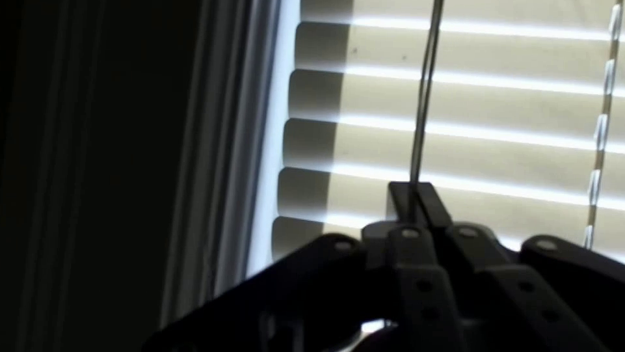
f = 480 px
What's the as-the-crow-flies distance from the spot at (x=11, y=252) to the spot at (x=602, y=210)? Use centimetres. Round it. 24 cm
Give me the range from the camera to the spot at (x=518, y=107). Use centimetres. Round it. 19 cm
how far the spot at (x=134, y=161) from the spot at (x=518, y=107)
Use centimetres. Round it. 16 cm
depth from camera for the spot at (x=88, y=264)
Use centimetres. Round it. 20 cm
Check whether the distance from the camera to the spot at (x=134, y=161) is below 8 cm. nope
